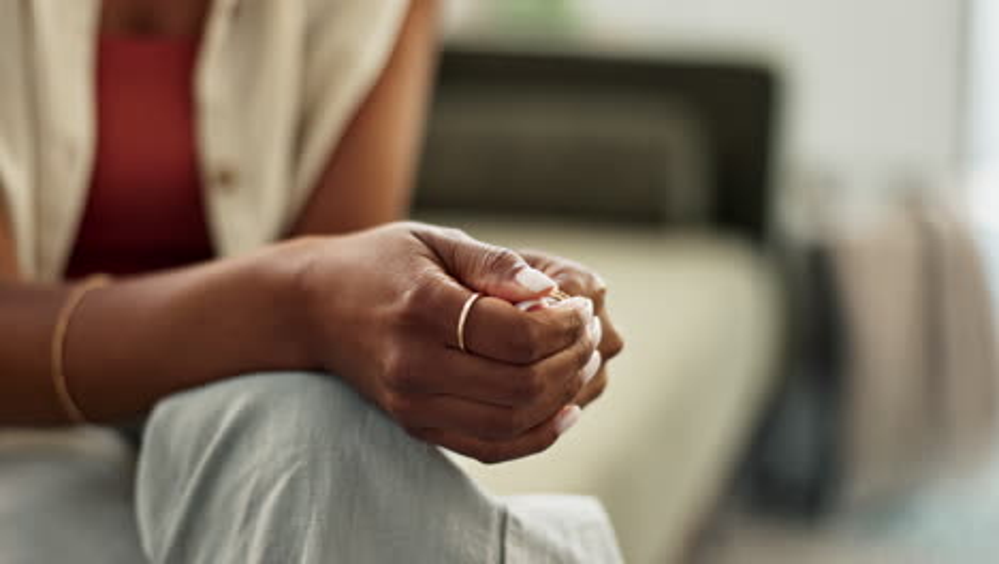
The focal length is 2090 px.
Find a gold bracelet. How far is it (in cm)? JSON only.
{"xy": [62, 347], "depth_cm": 95.6}
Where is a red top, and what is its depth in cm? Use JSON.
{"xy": [144, 163], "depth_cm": 113.0}
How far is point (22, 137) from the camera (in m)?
1.08
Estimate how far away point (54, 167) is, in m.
1.08
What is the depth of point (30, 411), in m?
0.98
